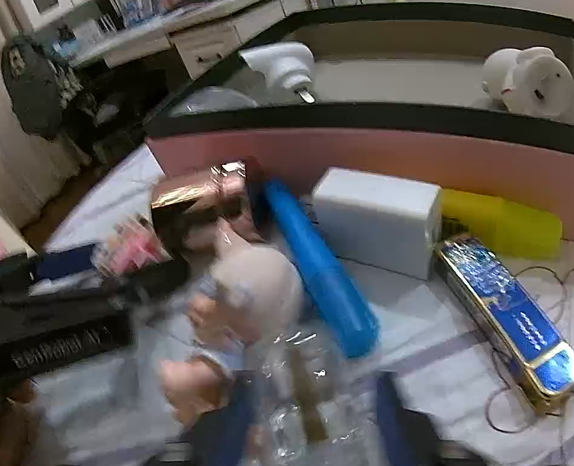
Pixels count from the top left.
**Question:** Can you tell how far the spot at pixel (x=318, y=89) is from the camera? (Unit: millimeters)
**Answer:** It's 302 mm away.

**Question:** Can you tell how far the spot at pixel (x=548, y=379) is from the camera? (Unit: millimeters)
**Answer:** It's 90 mm away.

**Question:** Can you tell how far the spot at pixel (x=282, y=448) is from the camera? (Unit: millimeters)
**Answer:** It's 91 mm away.

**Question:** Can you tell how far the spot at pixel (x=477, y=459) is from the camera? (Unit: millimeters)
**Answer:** It's 63 mm away.

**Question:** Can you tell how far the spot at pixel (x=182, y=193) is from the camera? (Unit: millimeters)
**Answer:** It's 174 mm away.

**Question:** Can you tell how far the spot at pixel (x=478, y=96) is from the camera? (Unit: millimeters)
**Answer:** It's 237 mm away.

